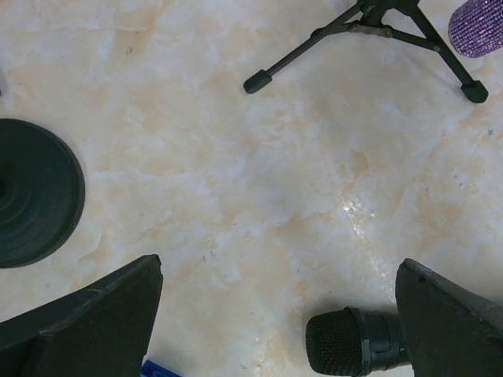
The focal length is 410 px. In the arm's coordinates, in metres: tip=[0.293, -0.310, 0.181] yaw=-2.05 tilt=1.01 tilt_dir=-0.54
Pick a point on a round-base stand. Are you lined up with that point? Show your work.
Round-base stand: pixel (2, 192)
Going straight down, the gripper lands at: (255, 271)
Error right in the picture ≈ -0.178 m
Error up in the picture ≈ 0.055 m
Picture right, in the arm's axes = (cos(yaw), sin(yaw)) = (cos(-2.05), sin(-2.05)) = (-0.461, -0.887)
Picture up, in the arm's axes = (-sin(yaw), cos(yaw)) = (0.887, -0.461)
Move = error right × picture right + error up × picture up = -0.178 × (-0.461, -0.887) + 0.055 × (0.887, -0.461) = (0.131, 0.133) m
Goal = tip + move = (0.293, -0.310) + (0.131, 0.133) = (0.424, -0.177) m
Length of the move = √(0.131² + 0.133²) = 0.187 m
Lined up (within 0.02 m)? 0.187 ≥ 0.02, so no
